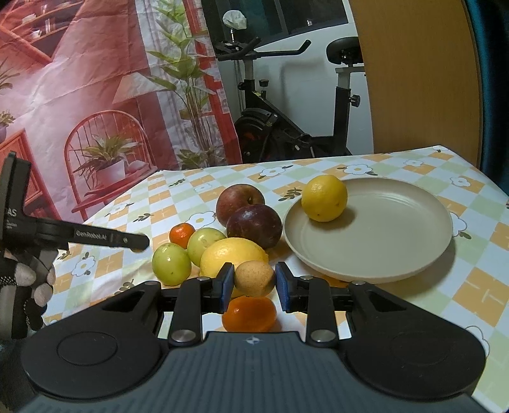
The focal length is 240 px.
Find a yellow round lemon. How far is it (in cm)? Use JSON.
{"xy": [324, 198], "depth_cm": 25.7}
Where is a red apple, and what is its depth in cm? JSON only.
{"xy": [239, 199], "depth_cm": 29.3}
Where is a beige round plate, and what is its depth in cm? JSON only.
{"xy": [398, 241], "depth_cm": 21.6}
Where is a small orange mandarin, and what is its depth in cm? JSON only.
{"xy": [249, 314], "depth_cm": 16.2}
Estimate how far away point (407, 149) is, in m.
0.51
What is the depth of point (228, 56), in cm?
94.3
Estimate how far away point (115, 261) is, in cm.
32.0
